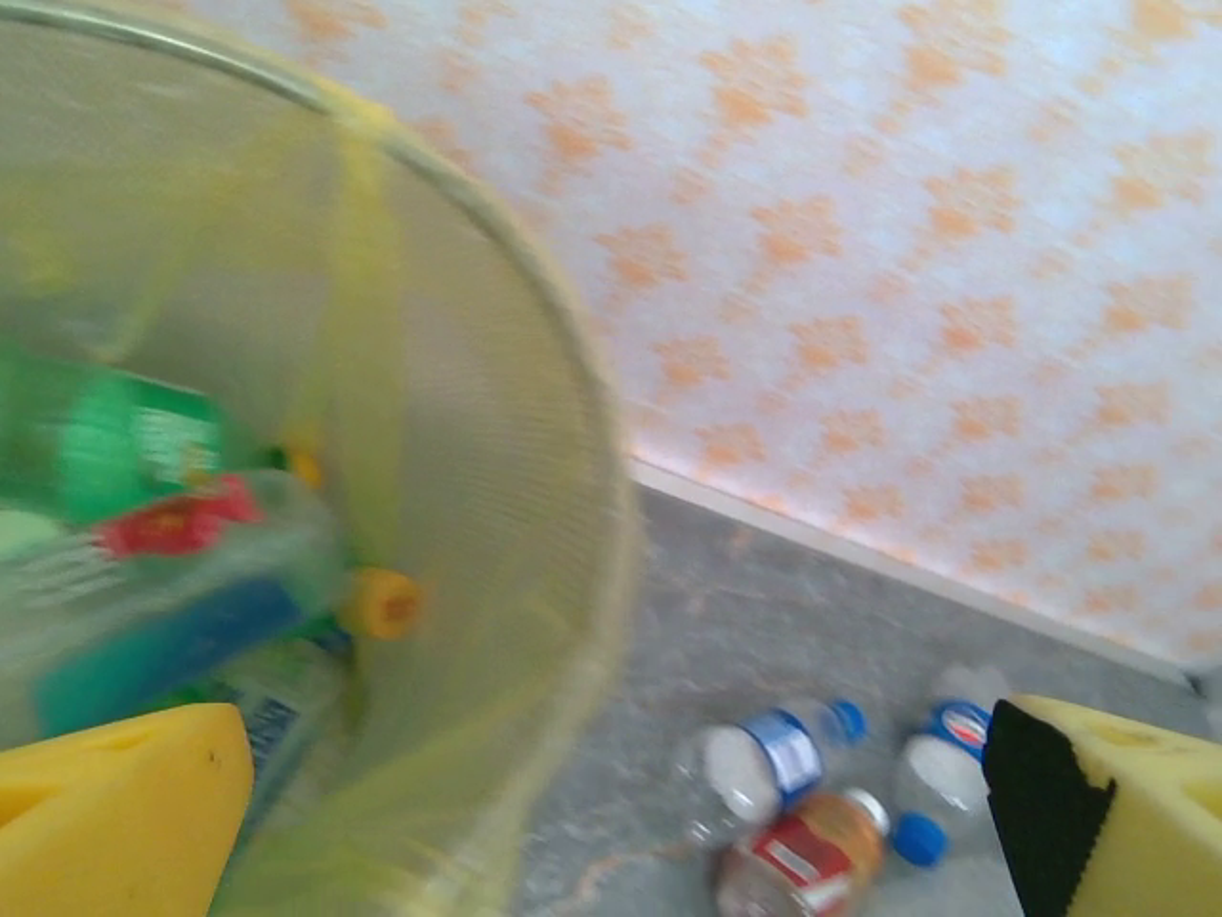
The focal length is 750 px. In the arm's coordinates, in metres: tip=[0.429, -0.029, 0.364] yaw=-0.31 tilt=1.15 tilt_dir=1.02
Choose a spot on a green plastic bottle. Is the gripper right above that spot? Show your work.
Green plastic bottle: pixel (100, 440)
Where the gripper would land: (452, 831)
Gap right in the image ~ -0.117 m
Gap up in the image ~ 0.151 m
Image right, in the arm's axes = (cos(yaw), sin(yaw)) = (cos(-0.31), sin(-0.31)) = (0.952, -0.305)
Image up, in the arm's axes = (-sin(yaw), cos(yaw)) = (0.305, 0.952)
Move = gap right * image right + gap up * image up = -0.117 * (0.952, -0.305) + 0.151 * (0.305, 0.952) = (-0.065, 0.179) m
Target = tip + move = (0.429, -0.029) + (-0.065, 0.179) = (0.364, 0.150) m
Length of the move = sqrt((-0.065)**2 + 0.179**2) = 0.190 m
Lined up (within 0.02 m)? 0.190 >= 0.02, so no
